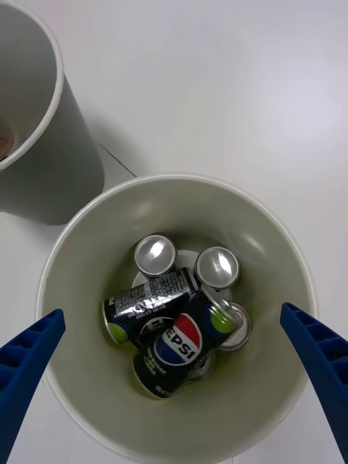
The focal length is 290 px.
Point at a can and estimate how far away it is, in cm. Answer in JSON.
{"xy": [206, 321], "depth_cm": 25.1}
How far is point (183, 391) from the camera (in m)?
0.285
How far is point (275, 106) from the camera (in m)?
0.498
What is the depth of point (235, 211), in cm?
25.6
